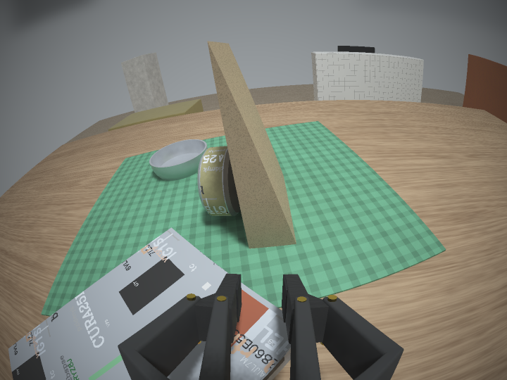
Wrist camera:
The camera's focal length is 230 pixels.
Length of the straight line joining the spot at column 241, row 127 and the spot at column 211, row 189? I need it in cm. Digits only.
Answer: 9.4
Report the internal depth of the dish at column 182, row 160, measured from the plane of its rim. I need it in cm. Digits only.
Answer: 2.7
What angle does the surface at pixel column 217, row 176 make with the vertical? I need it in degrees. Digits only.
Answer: 40
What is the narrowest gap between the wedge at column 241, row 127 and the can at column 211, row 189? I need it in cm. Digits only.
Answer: 0.4
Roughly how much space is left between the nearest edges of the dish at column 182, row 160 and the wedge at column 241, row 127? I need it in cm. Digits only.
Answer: 9.5
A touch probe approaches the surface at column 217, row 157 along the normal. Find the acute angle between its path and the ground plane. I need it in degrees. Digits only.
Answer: 72
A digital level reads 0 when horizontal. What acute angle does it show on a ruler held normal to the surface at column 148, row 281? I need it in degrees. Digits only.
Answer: 90
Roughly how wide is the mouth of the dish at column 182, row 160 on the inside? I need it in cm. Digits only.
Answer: 10.6
